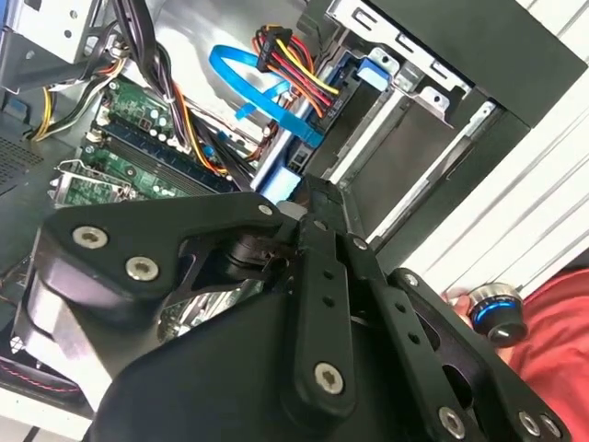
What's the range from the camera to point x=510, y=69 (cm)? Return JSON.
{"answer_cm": 17.6}
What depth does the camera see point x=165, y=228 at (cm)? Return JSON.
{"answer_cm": 8.7}
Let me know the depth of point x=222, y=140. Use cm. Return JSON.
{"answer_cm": 31.3}
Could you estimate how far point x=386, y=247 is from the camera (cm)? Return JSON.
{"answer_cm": 22.7}
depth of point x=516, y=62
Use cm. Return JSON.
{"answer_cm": 17.4}
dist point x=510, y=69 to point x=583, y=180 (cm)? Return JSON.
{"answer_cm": 30.1}
